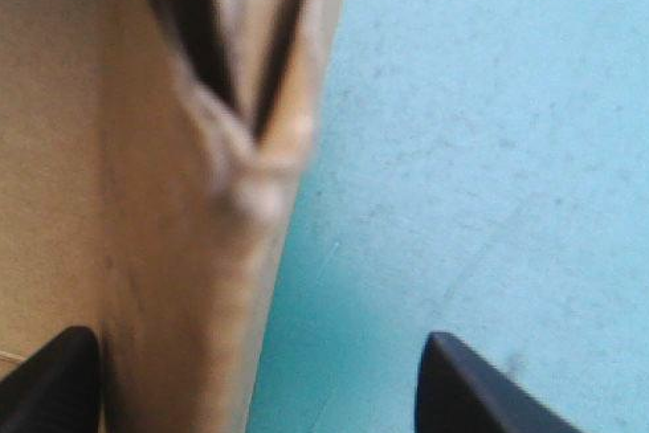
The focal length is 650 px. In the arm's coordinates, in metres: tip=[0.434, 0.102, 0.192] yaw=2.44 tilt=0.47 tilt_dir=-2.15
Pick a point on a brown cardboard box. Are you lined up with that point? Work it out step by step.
Brown cardboard box: pixel (48, 167)
Going straight down, the gripper lands at: (272, 326)
Error right in the image ≈ -0.076 m
Error up in the image ≈ 0.052 m
Image right, in the arm's axes = (cos(yaw), sin(yaw)) = (cos(2.44), sin(2.44)) = (-0.764, 0.645)
Image up, in the arm's axes = (-sin(yaw), cos(yaw)) = (-0.645, -0.764)
Move = error right × image right + error up × image up = -0.076 × (-0.764, 0.645) + 0.052 × (-0.645, -0.764) = (0.025, -0.089) m
Goal = tip + move = (0.434, 0.102) + (0.025, -0.089) = (0.459, 0.013) m
Length of the move = √(0.025² + (-0.089)²) = 0.092 m
Lined up (within 0.02 m)? 0.092 ≥ 0.02, so no
